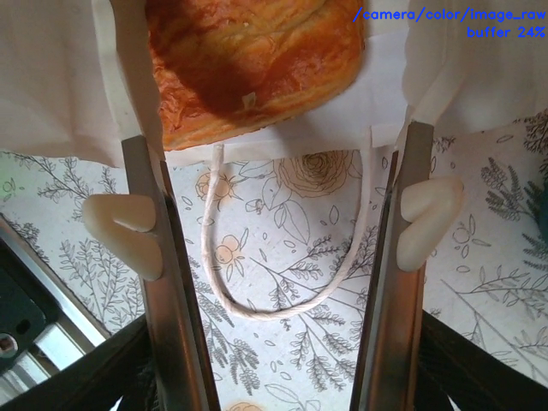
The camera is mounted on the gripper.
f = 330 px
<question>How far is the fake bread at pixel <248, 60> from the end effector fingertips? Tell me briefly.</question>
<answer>approx 111 millimeters</answer>
